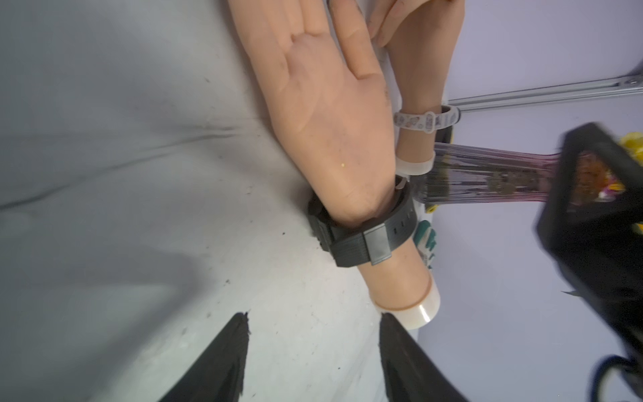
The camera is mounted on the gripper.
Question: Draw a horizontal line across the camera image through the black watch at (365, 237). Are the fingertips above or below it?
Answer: below

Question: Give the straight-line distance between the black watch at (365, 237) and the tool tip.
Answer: about 5.1 cm

